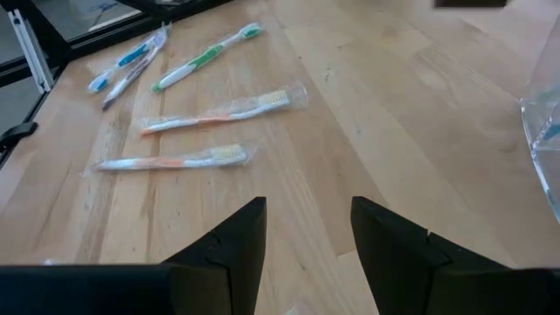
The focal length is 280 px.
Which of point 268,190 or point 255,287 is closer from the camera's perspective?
point 255,287

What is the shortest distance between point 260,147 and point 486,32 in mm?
271

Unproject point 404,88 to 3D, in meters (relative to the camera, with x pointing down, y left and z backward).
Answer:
(-0.068, -0.121, -0.276)

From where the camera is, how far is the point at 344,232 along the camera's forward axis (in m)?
0.198

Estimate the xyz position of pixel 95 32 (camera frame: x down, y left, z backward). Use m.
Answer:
(-0.269, 0.399, -0.601)

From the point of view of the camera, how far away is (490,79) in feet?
0.837

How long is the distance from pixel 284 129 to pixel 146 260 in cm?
16.6

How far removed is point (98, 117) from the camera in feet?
1.292

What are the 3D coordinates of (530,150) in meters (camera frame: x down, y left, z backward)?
(-0.005, -0.180, -0.201)

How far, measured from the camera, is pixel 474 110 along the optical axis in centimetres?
23.7

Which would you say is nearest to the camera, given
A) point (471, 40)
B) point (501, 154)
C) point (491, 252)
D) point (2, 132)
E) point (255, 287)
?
point (255, 287)

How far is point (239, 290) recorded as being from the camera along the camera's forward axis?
0.220ft

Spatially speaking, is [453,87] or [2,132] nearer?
[453,87]

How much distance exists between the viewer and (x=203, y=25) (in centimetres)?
52.4

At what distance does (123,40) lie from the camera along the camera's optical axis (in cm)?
58.0

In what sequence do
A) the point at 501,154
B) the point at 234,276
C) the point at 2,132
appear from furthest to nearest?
the point at 2,132 → the point at 501,154 → the point at 234,276

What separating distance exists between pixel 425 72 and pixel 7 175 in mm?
509

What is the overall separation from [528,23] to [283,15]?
1.042 feet

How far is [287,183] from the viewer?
0.779ft

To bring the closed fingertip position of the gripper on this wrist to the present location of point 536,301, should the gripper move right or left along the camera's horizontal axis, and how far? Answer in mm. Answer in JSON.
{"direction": "right", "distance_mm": 23}

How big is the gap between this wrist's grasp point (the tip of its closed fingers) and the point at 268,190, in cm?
13.1

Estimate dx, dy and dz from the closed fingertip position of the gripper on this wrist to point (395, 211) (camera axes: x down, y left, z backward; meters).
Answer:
(0.019, -0.070, -0.089)

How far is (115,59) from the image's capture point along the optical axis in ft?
1.712

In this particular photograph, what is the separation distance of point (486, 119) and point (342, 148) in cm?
11.7

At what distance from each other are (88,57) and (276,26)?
16.20 inches

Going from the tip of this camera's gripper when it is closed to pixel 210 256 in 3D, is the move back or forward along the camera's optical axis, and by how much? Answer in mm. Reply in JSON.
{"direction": "back", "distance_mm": 48}

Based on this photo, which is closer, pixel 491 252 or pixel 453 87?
pixel 491 252
